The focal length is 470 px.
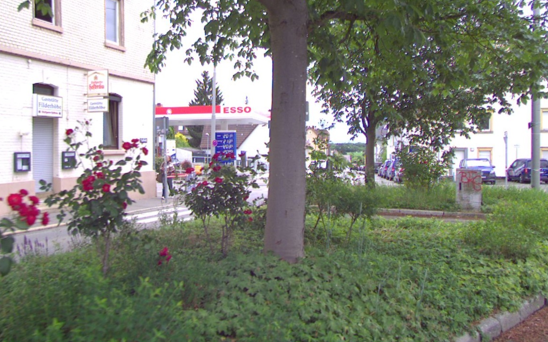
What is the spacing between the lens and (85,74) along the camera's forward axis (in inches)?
556

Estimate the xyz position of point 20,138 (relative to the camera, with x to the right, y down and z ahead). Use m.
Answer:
(-6.81, -0.84, 11.84)

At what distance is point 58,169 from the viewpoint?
43.6 ft

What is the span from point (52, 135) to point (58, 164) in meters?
0.87

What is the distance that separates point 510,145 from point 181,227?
41170 millimetres

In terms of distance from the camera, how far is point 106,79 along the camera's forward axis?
50.0ft

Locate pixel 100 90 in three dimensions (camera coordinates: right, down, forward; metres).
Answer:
(-5.33, -2.40, 13.89)

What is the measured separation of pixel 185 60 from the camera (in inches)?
278

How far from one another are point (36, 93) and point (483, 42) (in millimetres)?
10653

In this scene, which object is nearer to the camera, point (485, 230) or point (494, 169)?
point (485, 230)

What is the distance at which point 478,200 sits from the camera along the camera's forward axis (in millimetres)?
13199

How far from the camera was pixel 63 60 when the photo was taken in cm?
1308

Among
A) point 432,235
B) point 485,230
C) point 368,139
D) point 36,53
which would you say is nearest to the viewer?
point 432,235

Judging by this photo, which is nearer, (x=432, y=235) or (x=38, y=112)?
(x=432, y=235)

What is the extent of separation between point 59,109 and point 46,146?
3.67 ft

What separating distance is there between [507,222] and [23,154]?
11.0 meters

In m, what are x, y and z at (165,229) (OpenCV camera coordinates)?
(-1.56, 0.81, 6.67)

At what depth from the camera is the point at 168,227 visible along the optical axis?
22.7 ft

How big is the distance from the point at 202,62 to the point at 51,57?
7848 mm

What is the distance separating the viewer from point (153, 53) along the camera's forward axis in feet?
26.0

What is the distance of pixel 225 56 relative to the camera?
762 centimetres

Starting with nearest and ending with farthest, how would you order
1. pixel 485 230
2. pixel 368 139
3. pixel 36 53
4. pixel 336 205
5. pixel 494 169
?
1. pixel 336 205
2. pixel 485 230
3. pixel 36 53
4. pixel 368 139
5. pixel 494 169

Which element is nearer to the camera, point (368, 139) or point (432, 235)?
point (432, 235)
